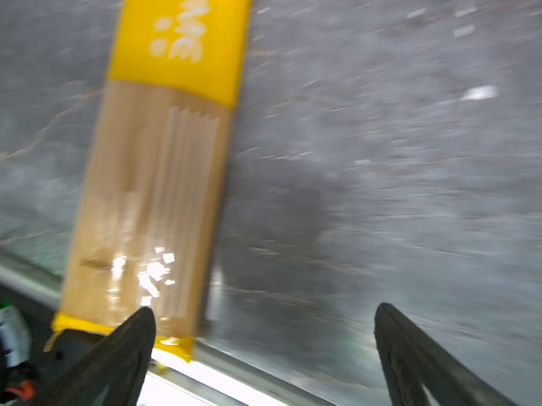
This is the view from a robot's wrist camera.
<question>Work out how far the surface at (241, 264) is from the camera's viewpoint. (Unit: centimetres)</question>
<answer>15.0 cm</answer>
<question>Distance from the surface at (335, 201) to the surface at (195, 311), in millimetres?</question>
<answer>109 mm</answer>
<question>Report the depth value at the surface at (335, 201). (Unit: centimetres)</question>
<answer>14.7 cm</answer>
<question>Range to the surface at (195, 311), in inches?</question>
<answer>5.6 in</answer>
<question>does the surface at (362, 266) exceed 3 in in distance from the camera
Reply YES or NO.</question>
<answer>YES</answer>
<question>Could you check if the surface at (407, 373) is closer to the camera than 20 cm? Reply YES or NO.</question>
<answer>YES</answer>
